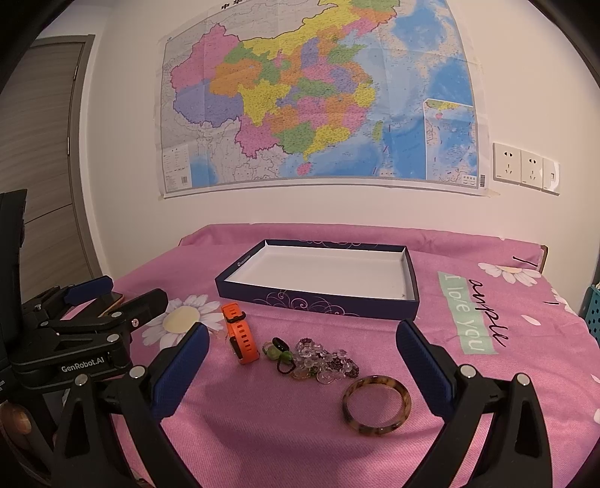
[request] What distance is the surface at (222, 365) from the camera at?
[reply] About 22.2 cm.
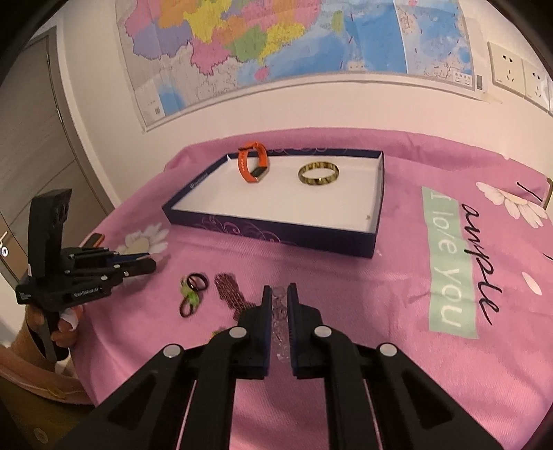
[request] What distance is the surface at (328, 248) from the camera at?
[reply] About 19.6 cm.
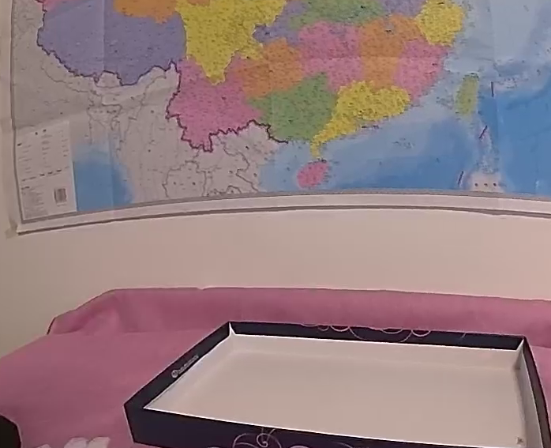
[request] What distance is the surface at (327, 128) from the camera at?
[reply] About 53.1 cm.
